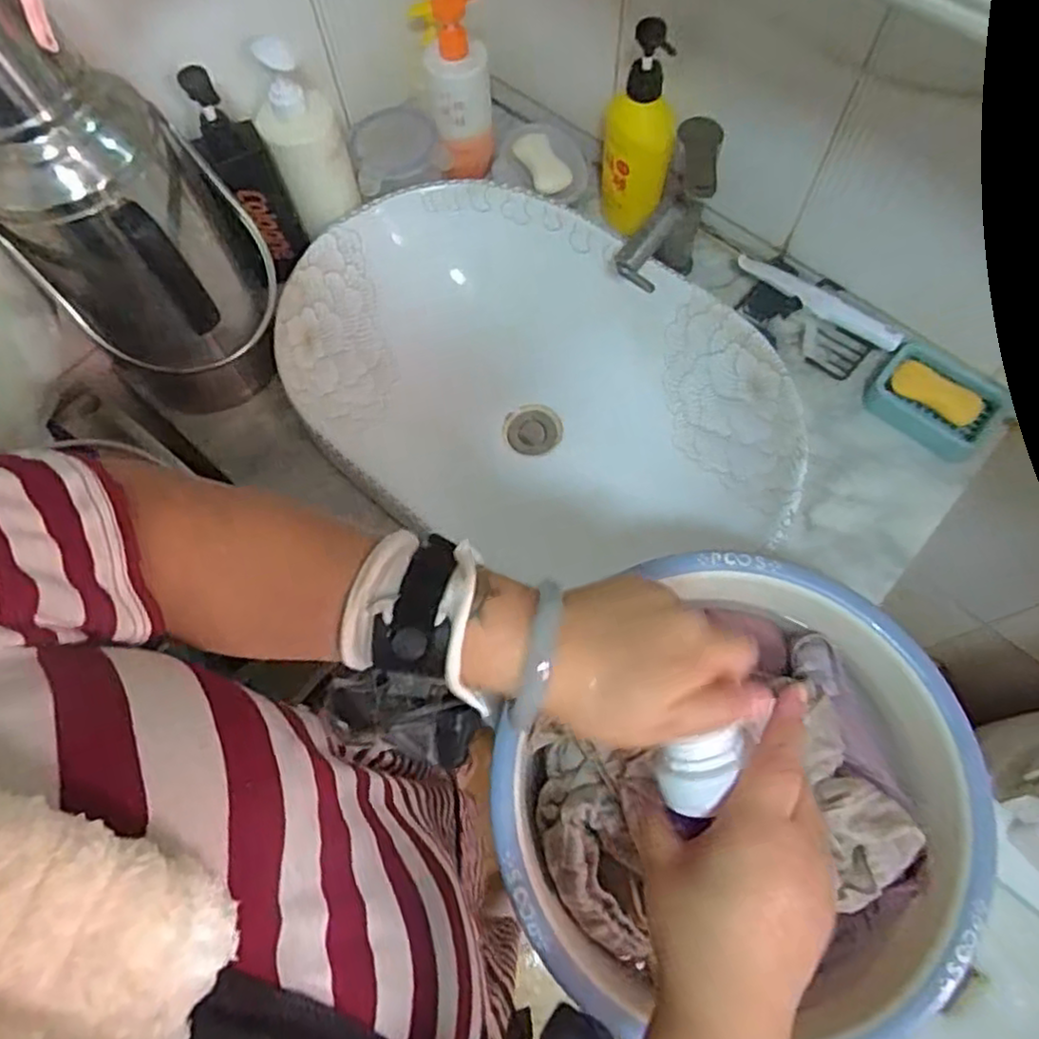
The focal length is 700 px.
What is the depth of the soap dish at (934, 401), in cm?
73.7
